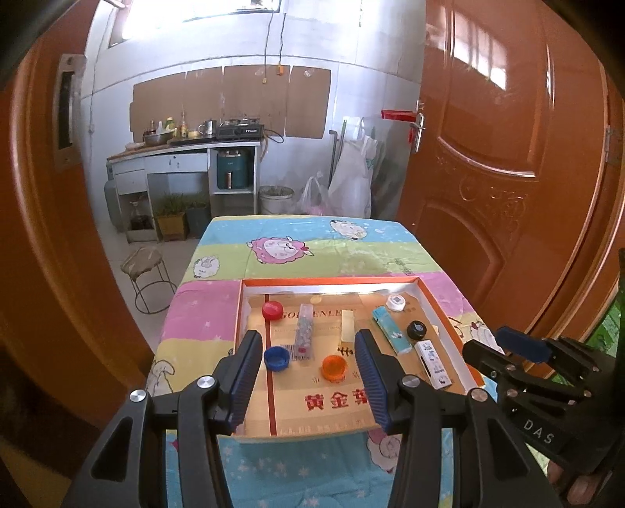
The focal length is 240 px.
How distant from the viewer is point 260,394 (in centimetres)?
23.7

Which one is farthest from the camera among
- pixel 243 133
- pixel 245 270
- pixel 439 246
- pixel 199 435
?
pixel 243 133

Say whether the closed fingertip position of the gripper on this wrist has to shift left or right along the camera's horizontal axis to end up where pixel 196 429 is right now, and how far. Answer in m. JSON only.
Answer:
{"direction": "left", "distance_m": 0.033}

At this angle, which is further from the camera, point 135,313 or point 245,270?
point 135,313

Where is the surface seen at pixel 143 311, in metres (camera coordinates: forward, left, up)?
(1.089, 0.930, -0.211)

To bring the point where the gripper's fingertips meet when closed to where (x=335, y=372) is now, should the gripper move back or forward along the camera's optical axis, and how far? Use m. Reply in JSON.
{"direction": "forward", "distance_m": 0.127}

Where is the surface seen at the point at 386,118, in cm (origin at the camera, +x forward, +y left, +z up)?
(137.6, -53.2, 109.4)

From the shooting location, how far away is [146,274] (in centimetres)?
132.7

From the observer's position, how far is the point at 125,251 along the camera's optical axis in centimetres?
150.9

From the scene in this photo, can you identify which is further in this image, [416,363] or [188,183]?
[188,183]

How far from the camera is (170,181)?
163.7 cm

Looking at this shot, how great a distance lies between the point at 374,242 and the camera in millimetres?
557

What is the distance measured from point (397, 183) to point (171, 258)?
1650 mm

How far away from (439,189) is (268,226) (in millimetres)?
669

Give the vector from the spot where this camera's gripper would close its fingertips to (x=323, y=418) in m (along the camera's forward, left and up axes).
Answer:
(0.092, -0.014, -0.120)

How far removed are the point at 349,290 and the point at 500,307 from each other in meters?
0.517

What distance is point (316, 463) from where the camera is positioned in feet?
0.596

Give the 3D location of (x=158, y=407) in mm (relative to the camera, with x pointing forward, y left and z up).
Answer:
(62, 54, -47)

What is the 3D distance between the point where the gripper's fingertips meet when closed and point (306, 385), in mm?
153

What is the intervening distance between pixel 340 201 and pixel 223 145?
2.779 ft

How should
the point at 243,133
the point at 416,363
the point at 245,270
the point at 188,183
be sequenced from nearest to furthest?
the point at 416,363 → the point at 245,270 → the point at 243,133 → the point at 188,183

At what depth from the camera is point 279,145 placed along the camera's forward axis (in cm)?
179.1

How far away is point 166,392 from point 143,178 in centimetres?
173.4

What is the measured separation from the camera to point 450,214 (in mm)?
743

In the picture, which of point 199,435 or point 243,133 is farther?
point 243,133

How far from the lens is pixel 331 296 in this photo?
381mm

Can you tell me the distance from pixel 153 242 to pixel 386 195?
5.979 feet
